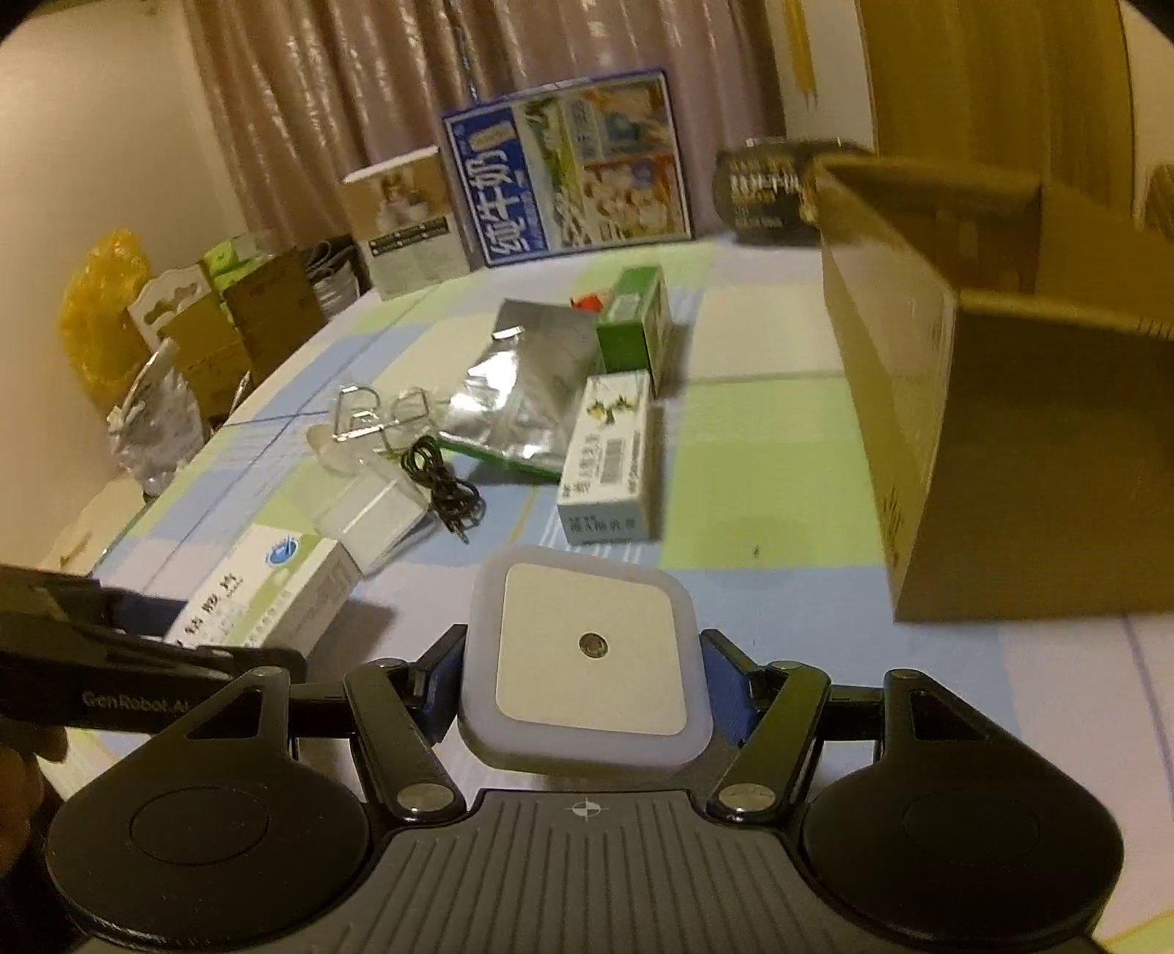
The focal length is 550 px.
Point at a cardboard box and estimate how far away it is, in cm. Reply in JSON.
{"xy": [605, 505], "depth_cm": 24.7}
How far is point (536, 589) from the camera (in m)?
0.13
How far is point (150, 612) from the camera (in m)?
0.20
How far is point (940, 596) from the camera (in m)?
0.17
